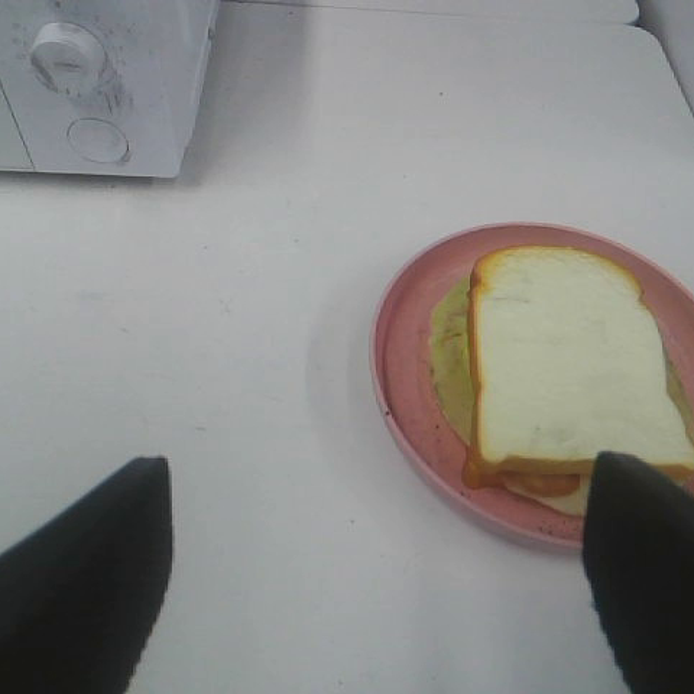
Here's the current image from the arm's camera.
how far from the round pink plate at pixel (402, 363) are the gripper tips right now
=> 29.7cm
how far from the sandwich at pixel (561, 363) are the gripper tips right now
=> 27.4cm
